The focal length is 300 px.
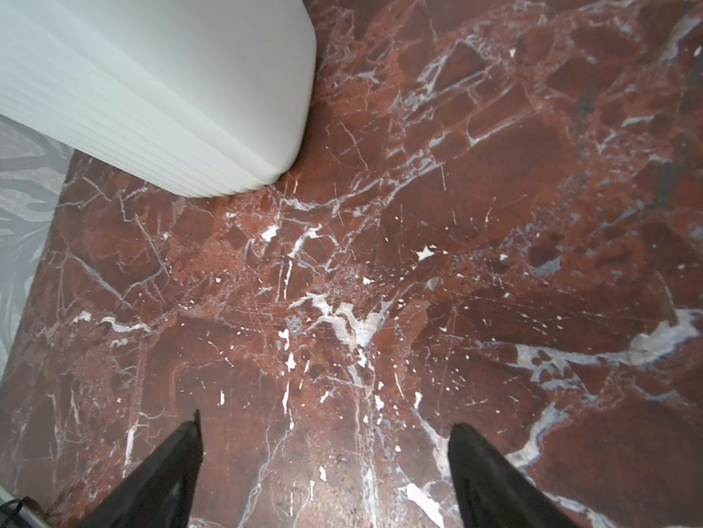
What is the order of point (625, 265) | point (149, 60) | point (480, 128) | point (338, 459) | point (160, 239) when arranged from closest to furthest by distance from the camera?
point (149, 60), point (625, 265), point (338, 459), point (480, 128), point (160, 239)

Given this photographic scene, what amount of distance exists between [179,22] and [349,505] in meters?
0.31

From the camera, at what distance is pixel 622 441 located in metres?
0.17

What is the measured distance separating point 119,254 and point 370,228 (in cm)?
38.1

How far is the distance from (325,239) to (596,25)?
0.802 feet

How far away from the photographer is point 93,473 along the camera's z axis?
0.31m

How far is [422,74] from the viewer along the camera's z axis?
0.28m

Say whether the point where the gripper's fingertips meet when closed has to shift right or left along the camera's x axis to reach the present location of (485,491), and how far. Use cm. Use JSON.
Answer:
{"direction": "right", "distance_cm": 4.4}

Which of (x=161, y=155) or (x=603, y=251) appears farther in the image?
(x=161, y=155)

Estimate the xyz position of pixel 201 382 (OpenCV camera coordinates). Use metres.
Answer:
(-0.153, 0.113, 0.286)

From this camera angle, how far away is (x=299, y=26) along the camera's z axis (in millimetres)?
282

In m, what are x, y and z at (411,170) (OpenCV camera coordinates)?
(0.048, -0.074, 0.258)

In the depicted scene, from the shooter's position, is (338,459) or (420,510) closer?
(420,510)

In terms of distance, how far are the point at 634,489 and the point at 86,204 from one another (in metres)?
0.72

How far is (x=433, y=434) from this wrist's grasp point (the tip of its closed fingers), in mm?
139

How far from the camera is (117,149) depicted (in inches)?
9.10

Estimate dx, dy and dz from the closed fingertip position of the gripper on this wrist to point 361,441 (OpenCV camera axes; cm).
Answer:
(1.7, 7.0, 12.5)

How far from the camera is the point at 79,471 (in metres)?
0.32

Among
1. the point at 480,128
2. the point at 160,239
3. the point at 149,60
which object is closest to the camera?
the point at 149,60

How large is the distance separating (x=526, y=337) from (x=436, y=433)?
0.268 feet

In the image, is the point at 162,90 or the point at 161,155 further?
the point at 161,155

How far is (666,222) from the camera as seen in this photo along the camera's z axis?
0.19 m

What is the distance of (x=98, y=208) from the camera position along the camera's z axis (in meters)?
0.46

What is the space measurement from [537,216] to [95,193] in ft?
2.08

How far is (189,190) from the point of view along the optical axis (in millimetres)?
308

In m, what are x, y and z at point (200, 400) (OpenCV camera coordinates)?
(-0.152, 0.128, 0.281)

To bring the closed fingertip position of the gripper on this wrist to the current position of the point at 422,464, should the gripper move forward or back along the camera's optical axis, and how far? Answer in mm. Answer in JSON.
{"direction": "forward", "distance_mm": 108}
